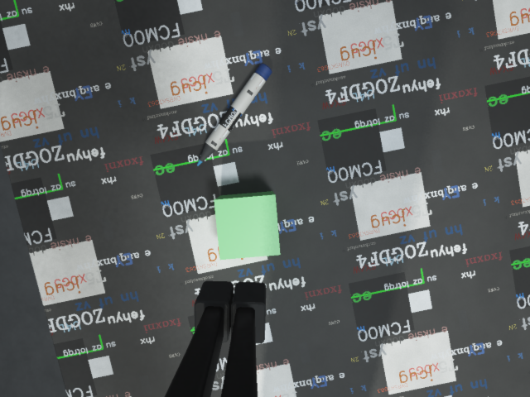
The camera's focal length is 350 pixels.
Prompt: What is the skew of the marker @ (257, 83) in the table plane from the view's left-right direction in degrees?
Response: 54°

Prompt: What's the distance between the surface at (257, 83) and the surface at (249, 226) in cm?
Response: 12.0 cm

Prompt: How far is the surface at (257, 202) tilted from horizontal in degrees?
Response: 0°

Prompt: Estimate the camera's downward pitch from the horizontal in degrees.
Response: 85°

